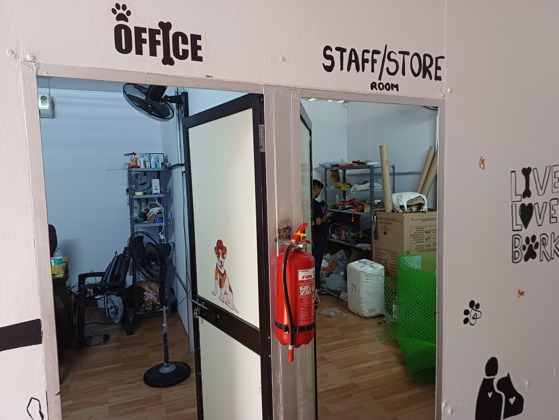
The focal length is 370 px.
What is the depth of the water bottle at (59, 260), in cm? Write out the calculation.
Endpoints: (58, 246), (60, 277)
True size ≈ 28.0 cm
Apparent size = sqrt((60 - 58)^2 + (277 - 246)^2) = 31 px
Distance from the camera = focal length * true size / apparent size = 370 * 28.0 / 31 = 334.2 cm
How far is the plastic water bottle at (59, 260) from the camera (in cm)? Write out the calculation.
Endpoints: (58, 246), (59, 277)
True size ≈ 27.9 cm
Apparent size = sqrt((59 - 58)^2 + (277 - 246)^2) = 31 px
Distance from the camera = focal length * true size / apparent size = 370 * 27.9 / 31 = 333.0 cm
